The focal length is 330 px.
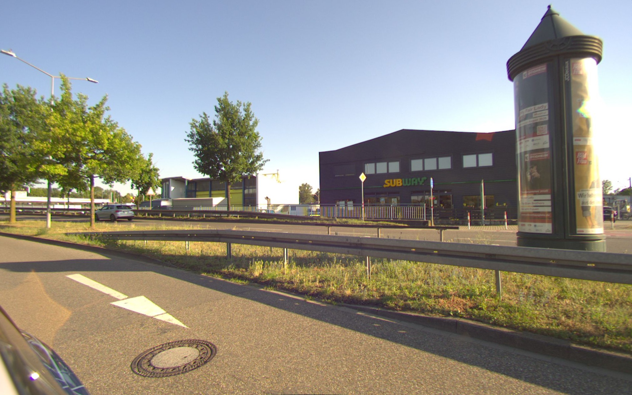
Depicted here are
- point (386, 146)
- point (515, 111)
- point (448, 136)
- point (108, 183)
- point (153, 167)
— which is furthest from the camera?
point (153, 167)

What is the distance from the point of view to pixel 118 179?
18735mm

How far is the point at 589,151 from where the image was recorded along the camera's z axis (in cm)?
636

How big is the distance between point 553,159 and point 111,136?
19.3 m

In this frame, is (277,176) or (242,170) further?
(277,176)

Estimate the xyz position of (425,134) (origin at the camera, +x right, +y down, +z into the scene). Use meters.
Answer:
(10.30, -5.45, 29.58)

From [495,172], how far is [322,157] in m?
16.0

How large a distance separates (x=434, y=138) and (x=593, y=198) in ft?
79.0

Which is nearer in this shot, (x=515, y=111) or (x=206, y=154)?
(x=515, y=111)

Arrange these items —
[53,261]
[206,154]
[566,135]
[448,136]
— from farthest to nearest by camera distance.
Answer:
1. [448,136]
2. [206,154]
3. [53,261]
4. [566,135]

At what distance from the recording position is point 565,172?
6.34 meters

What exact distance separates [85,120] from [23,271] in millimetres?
12513

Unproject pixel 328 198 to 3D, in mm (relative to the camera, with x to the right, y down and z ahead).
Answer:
(1822, 270, 34071)

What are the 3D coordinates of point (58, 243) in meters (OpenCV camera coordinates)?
(-9.80, 1.76, 12.73)

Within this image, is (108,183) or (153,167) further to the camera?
(153,167)

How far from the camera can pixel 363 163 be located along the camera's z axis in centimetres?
3223

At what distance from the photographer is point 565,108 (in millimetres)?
6409

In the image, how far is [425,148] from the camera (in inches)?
1164

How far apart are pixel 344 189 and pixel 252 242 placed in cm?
2671

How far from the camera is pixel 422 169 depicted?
2972cm

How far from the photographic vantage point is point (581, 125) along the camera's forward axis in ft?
20.9

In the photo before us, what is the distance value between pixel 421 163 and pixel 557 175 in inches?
941

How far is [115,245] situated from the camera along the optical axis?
10847 mm
